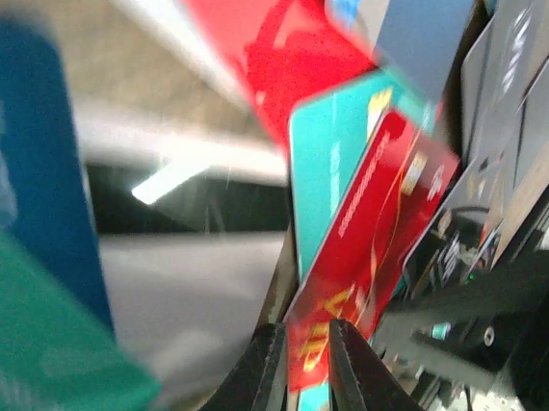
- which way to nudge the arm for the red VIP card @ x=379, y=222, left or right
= right
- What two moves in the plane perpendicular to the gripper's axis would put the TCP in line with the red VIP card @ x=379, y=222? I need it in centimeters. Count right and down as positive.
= 2.1, -2.1
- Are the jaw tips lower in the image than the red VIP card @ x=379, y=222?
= yes
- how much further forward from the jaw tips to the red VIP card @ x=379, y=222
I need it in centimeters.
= 2.6
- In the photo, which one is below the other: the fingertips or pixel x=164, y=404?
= pixel x=164, y=404
